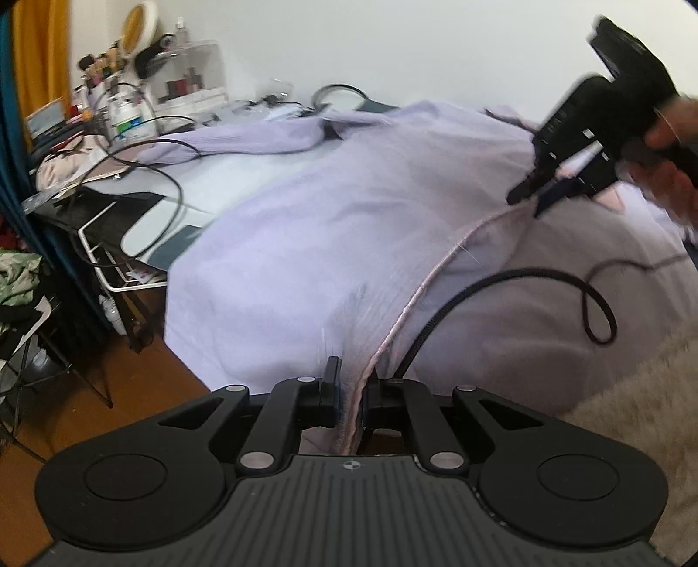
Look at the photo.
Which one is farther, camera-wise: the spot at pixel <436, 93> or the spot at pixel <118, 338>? spot at pixel <118, 338>
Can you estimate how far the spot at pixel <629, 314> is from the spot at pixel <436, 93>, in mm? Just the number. 589
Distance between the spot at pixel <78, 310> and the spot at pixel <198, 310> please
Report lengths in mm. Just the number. 1181
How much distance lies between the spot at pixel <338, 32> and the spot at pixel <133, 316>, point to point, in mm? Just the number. 1159
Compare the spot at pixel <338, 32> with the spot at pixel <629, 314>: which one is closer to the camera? spot at pixel <629, 314>
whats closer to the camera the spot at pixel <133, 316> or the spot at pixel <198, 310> spot at pixel <198, 310>
